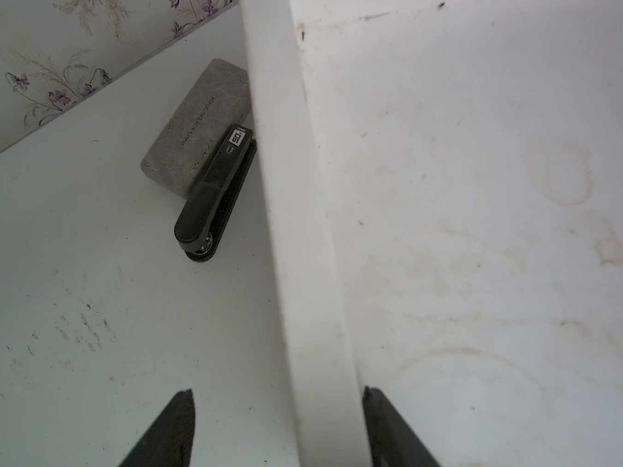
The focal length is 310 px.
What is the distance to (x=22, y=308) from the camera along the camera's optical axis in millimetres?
316

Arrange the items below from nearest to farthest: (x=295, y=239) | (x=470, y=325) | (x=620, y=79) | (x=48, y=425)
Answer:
(x=295, y=239)
(x=470, y=325)
(x=620, y=79)
(x=48, y=425)

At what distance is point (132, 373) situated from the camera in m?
0.311

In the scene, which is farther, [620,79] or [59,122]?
[59,122]

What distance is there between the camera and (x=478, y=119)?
124 millimetres

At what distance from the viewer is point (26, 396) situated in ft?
0.977

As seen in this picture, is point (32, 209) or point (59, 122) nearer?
point (32, 209)

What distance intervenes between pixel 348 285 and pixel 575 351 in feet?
0.238

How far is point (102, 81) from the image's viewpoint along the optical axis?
0.402 meters

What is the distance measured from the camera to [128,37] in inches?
15.25

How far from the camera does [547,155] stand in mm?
123

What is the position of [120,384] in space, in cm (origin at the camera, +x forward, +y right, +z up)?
(30.8, -20.3, -14.9)

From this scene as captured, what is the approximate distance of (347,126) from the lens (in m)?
0.120

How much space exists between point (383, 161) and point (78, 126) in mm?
426

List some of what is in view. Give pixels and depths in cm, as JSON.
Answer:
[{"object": "grey case", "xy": [196, 126], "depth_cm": 34.4}, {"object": "black stapler", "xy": [217, 188], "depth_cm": 31.1}]

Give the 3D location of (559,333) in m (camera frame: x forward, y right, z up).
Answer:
(0.108, 0.078, -0.030)

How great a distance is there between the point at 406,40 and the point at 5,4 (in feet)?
1.345

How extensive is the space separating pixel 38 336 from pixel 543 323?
1.421ft
